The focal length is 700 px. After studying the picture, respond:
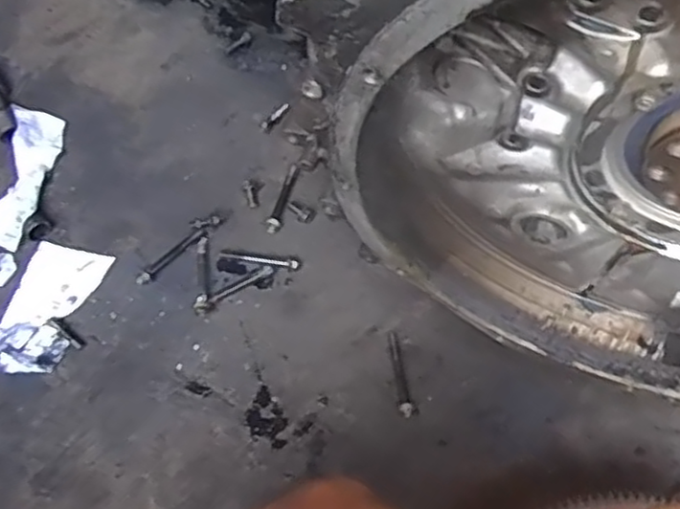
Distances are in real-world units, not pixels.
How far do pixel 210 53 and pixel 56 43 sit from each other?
0.724 ft

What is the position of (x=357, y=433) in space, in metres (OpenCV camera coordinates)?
(0.020, 0.206, 0.801)

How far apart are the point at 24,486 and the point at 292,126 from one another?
491 mm

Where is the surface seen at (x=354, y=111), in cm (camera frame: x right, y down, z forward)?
(0.9, -9.1, 44.3)

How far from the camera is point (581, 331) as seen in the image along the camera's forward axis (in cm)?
70.0

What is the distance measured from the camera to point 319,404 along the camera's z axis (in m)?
0.812

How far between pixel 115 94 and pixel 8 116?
0.142 m

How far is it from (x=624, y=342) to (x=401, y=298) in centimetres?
27.5

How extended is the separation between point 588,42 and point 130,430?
629 millimetres

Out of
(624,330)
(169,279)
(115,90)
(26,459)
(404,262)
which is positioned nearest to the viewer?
(404,262)

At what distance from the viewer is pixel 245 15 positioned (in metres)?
1.019

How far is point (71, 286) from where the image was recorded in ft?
2.797

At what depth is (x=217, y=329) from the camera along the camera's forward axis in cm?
83.8

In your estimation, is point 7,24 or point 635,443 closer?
point 635,443

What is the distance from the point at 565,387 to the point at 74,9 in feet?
2.842

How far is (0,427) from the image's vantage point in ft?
2.586

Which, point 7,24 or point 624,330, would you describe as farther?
point 7,24

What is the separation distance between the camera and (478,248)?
68.9 cm

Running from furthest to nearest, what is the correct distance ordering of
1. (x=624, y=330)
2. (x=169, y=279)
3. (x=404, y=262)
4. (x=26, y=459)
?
(x=169, y=279), (x=26, y=459), (x=624, y=330), (x=404, y=262)

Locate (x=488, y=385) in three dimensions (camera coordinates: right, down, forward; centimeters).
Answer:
(17.6, 15.5, 82.7)

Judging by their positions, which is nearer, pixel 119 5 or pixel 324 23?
pixel 324 23

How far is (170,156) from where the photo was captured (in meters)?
0.942

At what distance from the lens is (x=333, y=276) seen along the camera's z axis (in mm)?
881
